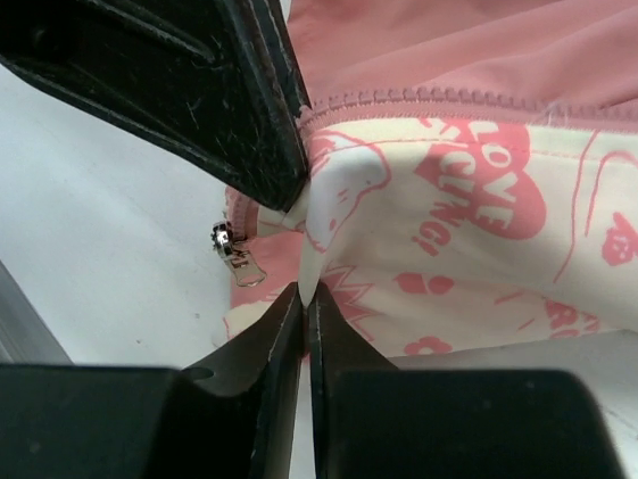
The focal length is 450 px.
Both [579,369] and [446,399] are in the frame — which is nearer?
[446,399]

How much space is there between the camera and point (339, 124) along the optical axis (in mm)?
108

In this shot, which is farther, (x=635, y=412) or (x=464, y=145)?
(x=635, y=412)

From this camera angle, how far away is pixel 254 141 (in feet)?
0.334

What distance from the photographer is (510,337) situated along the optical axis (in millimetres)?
180

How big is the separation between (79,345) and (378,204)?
0.739ft

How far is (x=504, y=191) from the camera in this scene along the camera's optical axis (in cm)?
12.1

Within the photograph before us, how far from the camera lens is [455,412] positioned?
0.106ft

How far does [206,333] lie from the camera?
0.794 feet

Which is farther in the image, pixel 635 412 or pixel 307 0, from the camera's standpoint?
pixel 307 0

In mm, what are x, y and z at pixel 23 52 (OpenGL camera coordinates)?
(-72, 45, -108)

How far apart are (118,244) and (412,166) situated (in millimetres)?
237

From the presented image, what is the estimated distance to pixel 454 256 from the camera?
14.3cm

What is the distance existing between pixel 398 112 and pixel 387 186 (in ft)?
0.061

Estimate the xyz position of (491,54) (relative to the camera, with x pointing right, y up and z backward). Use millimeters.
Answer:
(92, 99, -235)

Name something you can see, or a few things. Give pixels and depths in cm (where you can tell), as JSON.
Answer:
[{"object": "cream printed fabric", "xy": [473, 226]}, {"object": "metal zipper slider", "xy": [234, 256], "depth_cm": 23.0}]

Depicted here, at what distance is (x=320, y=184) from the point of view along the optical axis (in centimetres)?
10.4

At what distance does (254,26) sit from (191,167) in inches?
8.38
